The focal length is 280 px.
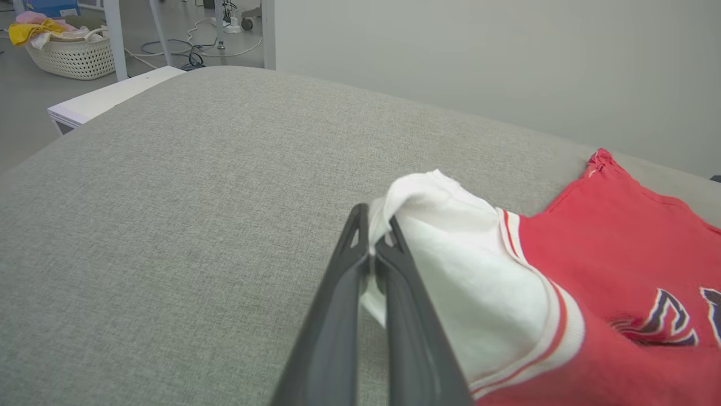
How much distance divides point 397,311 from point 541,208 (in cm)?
25.6

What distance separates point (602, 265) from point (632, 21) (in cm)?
55.1

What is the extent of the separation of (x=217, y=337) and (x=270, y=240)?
0.218ft

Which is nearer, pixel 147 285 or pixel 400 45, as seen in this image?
pixel 147 285

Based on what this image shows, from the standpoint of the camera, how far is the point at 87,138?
0.253 metres

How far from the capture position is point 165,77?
762 millimetres

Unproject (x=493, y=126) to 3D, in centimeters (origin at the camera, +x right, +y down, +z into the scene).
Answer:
(19.5, -9.9, 39.9)

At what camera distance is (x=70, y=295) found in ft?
0.497

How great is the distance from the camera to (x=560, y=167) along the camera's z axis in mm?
329

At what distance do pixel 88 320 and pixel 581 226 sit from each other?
37.6 cm

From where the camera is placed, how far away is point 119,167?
0.742 ft

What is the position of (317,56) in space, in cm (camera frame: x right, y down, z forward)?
(-10.0, -32.6, 65.0)

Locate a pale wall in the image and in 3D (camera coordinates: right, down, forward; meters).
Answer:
(507,67), at (0.314, -0.268, 0.578)

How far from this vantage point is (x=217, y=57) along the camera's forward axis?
1.391 meters

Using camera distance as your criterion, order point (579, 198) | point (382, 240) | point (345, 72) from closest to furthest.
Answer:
point (382, 240), point (579, 198), point (345, 72)

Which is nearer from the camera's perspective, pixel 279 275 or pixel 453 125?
pixel 279 275

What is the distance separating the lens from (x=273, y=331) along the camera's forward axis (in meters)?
0.157

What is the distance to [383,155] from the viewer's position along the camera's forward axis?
282 mm
